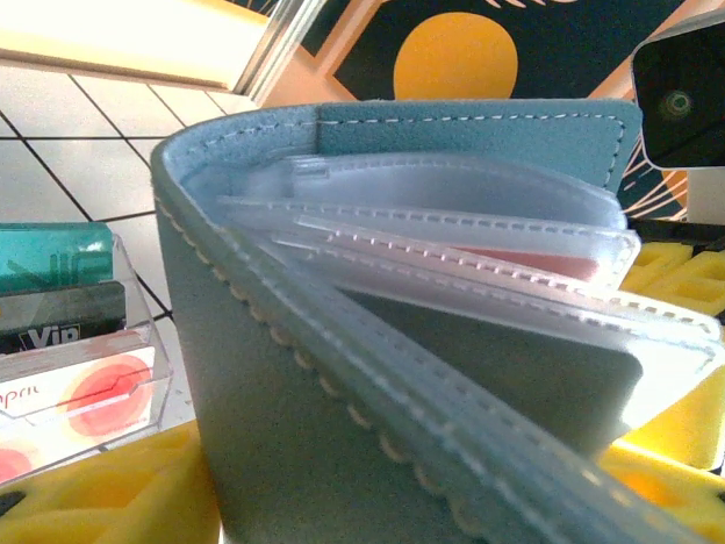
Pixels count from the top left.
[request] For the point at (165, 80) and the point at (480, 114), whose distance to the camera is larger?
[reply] the point at (165, 80)
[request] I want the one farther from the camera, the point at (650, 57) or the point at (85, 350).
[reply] the point at (85, 350)
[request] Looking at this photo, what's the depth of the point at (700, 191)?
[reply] 15.0 centimetres
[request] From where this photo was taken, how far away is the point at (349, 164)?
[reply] 10.1 centimetres
